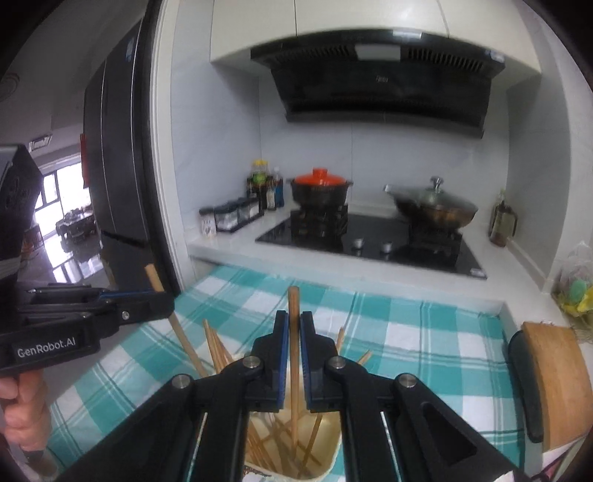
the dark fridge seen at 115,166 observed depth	757 millimeters
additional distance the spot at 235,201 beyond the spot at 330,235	139 millimeters
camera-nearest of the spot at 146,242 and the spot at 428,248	the spot at 428,248
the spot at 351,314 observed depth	506 millimeters
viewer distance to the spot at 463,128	620 millimeters
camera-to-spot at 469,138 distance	680 millimeters
